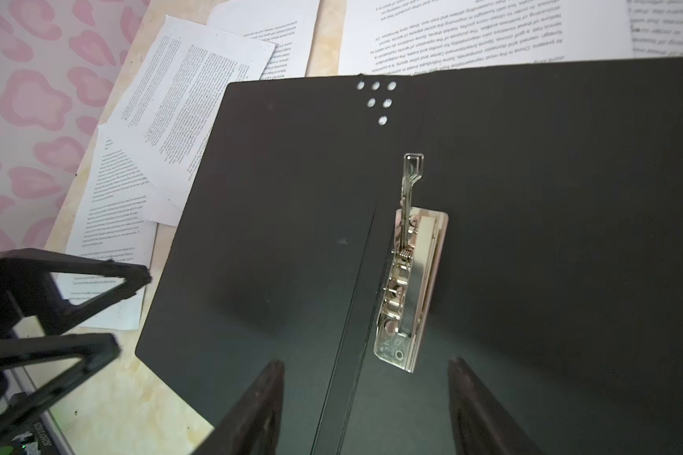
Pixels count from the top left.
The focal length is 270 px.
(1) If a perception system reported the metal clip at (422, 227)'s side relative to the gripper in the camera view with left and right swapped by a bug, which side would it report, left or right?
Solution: Left
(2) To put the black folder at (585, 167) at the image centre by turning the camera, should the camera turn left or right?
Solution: Right
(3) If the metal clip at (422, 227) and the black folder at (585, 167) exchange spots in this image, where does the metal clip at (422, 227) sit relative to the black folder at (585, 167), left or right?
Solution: Right
